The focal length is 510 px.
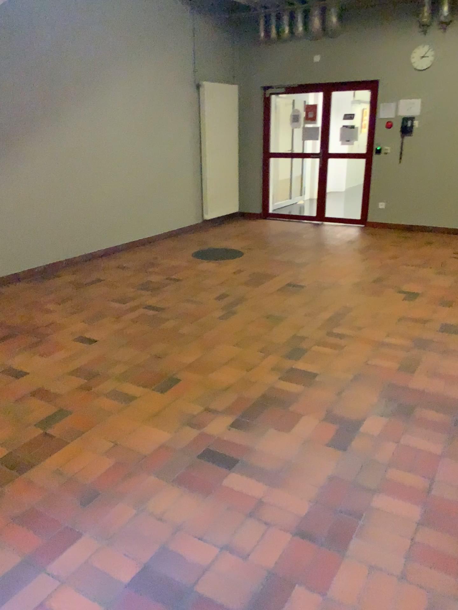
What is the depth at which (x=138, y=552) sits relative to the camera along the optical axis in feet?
6.19

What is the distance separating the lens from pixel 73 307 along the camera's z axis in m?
4.53

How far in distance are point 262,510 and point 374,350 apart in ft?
6.01

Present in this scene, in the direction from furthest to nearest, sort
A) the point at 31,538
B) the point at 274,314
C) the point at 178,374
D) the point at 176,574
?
the point at 274,314, the point at 178,374, the point at 31,538, the point at 176,574

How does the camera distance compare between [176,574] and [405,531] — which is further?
[405,531]

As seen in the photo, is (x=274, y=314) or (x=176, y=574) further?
(x=274, y=314)

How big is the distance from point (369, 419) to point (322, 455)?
0.45 metres

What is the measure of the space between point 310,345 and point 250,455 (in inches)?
54.8

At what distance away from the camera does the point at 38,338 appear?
3.88 m

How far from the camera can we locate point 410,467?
2.35 meters

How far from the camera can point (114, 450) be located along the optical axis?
2.50 m

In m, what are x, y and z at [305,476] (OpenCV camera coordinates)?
(0.35, 0.81, 2.30)

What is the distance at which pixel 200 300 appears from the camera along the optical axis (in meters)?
4.67

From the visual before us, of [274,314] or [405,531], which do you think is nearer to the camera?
[405,531]

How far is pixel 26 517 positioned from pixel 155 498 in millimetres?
524

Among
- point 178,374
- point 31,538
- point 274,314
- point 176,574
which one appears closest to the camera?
point 176,574

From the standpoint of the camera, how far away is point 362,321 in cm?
412

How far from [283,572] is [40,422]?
62.2 inches

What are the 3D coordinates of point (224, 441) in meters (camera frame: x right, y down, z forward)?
(-0.02, 0.73, 2.57)

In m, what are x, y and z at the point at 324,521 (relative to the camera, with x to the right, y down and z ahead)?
(0.39, 0.90, 2.03)

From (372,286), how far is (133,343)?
2.49 meters

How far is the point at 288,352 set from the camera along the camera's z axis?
11.8 feet

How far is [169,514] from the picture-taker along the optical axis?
2.07 metres
